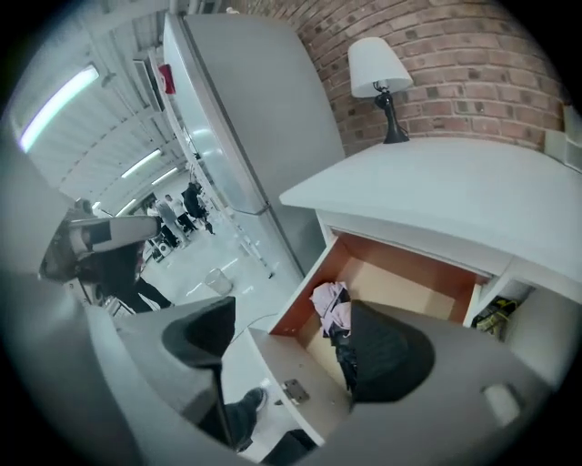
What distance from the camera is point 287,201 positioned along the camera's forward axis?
9.30 inches

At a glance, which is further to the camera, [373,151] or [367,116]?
[367,116]

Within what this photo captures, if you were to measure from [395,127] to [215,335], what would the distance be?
0.626 metres

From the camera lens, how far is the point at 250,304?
1.004 metres

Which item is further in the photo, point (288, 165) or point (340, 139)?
point (340, 139)

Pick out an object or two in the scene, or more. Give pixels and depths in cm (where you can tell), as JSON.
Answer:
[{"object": "umbrella", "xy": [335, 315], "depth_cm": 23.7}, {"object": "lamp", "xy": [377, 70]}]

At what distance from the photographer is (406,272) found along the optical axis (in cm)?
22.2

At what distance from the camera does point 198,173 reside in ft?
2.275

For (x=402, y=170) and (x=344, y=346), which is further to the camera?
(x=344, y=346)

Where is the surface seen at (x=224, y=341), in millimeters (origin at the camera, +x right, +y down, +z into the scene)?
(-39, 64, 62)

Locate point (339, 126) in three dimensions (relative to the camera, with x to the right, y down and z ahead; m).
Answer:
(0.246, -0.547, 0.582)

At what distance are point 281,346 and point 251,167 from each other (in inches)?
18.07

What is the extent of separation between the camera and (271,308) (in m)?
0.928

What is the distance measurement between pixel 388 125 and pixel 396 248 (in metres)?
0.458

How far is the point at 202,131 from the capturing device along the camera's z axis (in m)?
0.338

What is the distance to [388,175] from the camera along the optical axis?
17.1 cm

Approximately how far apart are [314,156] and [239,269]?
129.6 cm

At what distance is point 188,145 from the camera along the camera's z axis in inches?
23.58
